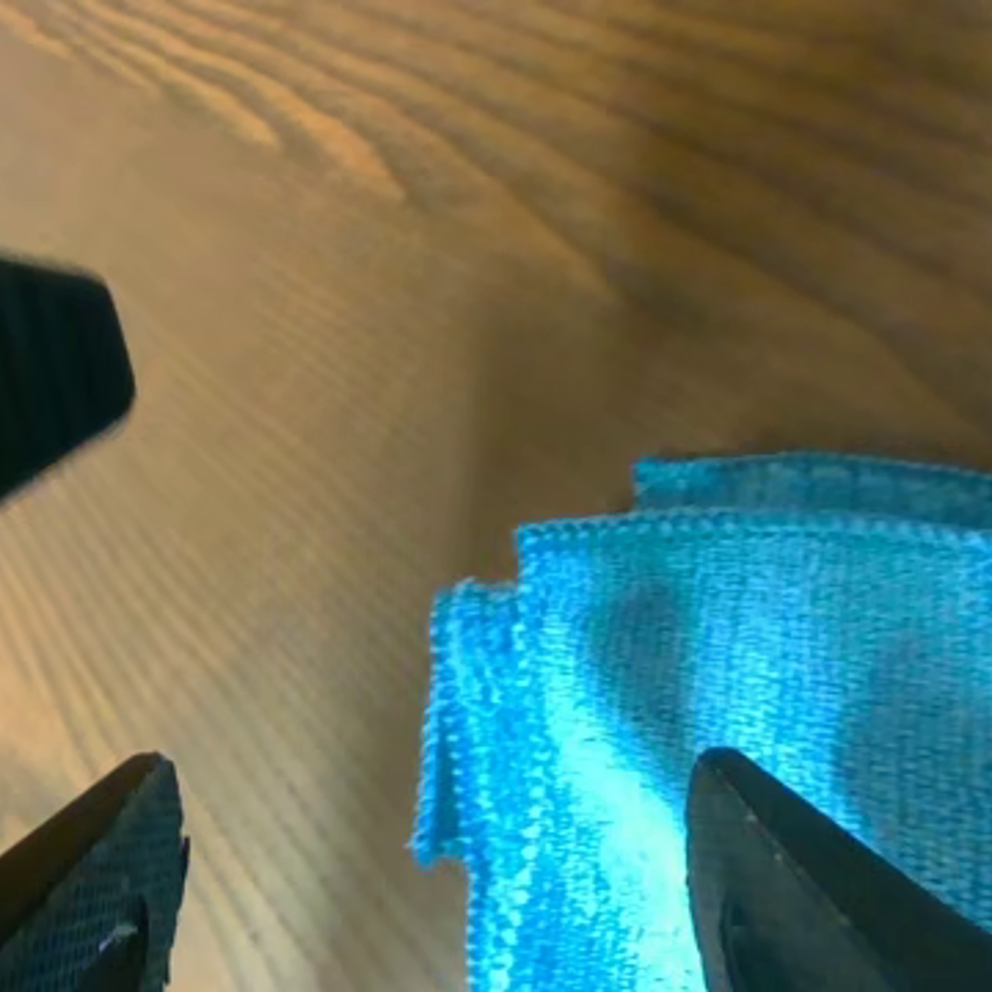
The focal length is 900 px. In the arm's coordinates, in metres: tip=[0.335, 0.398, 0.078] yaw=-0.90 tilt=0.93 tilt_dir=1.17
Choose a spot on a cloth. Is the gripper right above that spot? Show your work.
Cloth: pixel (990, 651)
Where the gripper would land: (599, 823)
Gap right in the image ≈ 0.054 m
Gap up in the image ≈ 0.023 m
Image right, in the arm's axes = (cos(yaw), sin(yaw)) = (cos(-0.90), sin(-0.90)) = (0.622, -0.783)
Image up, in the arm's axes = (-sin(yaw), cos(yaw)) = (0.783, 0.622)
Move = gap right * image right + gap up * image up = 0.054 * (0.622, -0.783) + 0.023 * (0.783, 0.622) = (0.052, -0.028) m
Target = tip + move = (0.335, 0.398) + (0.052, -0.028) = (0.387, 0.370) m
Distance to move = sqrt(0.052^2 + (-0.028)^2) = 0.059 m
Lined up (within 0.02 m)? 0.059 >= 0.02, so no
